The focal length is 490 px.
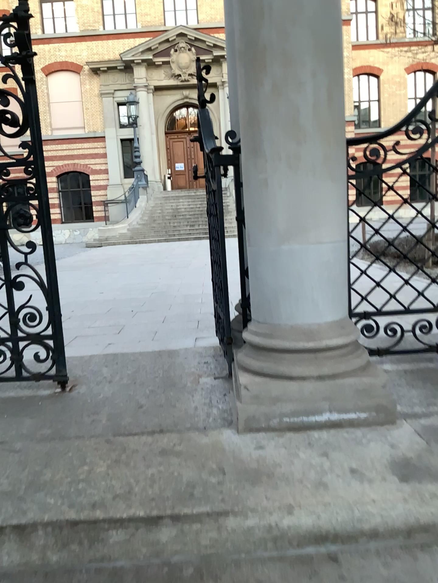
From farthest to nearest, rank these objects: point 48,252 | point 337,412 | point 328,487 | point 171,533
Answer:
point 48,252 → point 337,412 → point 328,487 → point 171,533

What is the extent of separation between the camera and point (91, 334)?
11.8 feet

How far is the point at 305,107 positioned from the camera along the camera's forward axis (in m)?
1.68

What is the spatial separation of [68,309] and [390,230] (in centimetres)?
310

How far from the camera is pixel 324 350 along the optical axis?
69.6 inches

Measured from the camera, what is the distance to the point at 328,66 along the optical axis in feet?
5.61

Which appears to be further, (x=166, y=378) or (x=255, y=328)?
(x=166, y=378)

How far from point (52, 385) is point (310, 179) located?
155 cm

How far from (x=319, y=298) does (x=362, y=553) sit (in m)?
0.82

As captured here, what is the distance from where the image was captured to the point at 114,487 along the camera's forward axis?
1445 millimetres

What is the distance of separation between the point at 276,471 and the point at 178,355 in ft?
4.88

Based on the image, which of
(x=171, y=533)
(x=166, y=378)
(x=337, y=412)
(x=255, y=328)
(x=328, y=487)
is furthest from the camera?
(x=166, y=378)

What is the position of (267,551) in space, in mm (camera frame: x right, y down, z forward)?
(124, 677, 1233)

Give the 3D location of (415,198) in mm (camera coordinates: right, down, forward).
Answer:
(916, -405, 2256)

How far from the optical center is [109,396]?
2.19 meters

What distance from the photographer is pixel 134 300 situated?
4.56 meters

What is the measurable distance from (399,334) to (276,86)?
4.46ft

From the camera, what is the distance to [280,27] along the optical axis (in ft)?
5.47

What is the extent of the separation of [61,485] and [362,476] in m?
0.89

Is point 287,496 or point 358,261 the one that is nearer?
point 287,496

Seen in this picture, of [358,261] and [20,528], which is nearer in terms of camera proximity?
[20,528]

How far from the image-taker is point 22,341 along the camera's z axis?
2.35 meters

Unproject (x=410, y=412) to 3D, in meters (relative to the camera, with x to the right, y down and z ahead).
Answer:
(0.71, 0.47, 1.80)
